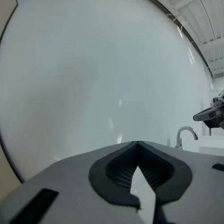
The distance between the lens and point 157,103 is 57.5 centimeters.
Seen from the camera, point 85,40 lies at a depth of 41.2 centimeters.
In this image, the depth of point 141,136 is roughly 50.4 centimeters.
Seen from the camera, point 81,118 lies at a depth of 40.5 centimeters.
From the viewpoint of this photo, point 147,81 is 55.3 centimeters away.
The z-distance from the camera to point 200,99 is 98.5 centimeters.
